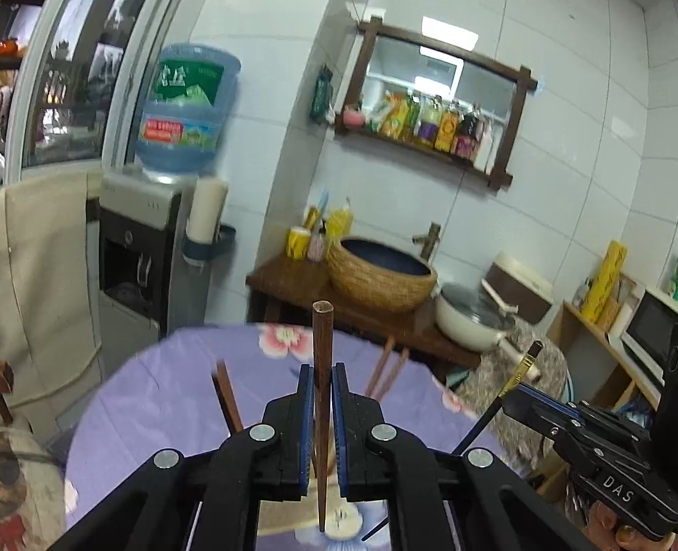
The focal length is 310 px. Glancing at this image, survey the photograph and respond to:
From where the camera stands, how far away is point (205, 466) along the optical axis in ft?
0.22

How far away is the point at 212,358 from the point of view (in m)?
0.54

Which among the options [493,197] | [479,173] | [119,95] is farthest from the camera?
[493,197]

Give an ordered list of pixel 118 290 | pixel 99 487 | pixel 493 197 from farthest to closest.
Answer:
pixel 493 197
pixel 118 290
pixel 99 487

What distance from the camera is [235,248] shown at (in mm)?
1014

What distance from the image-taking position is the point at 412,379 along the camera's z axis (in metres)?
0.68

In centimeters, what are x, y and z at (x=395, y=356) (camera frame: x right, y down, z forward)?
(14.3, 20.2, 75.9)

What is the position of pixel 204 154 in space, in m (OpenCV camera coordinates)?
(-0.389, -0.361, 0.807)

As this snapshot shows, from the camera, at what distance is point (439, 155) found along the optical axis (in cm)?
107.7

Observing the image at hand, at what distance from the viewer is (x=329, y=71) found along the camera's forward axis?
92.8 centimetres

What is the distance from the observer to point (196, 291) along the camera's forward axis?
98.6 centimetres

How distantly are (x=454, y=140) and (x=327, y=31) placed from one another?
1.979 feet

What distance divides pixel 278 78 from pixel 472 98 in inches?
30.59

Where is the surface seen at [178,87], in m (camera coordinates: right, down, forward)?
(-0.416, -0.508, 0.635)

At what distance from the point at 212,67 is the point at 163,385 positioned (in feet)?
2.55

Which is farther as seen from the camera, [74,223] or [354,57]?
[354,57]

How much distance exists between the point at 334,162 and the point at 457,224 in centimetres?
57.1

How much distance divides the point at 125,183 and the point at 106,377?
0.82 m

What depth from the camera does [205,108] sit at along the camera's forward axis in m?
0.71

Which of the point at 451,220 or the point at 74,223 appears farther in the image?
the point at 451,220

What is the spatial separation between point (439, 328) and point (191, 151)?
935 millimetres

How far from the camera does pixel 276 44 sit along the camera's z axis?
0.77 meters

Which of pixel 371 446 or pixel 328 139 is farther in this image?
pixel 328 139
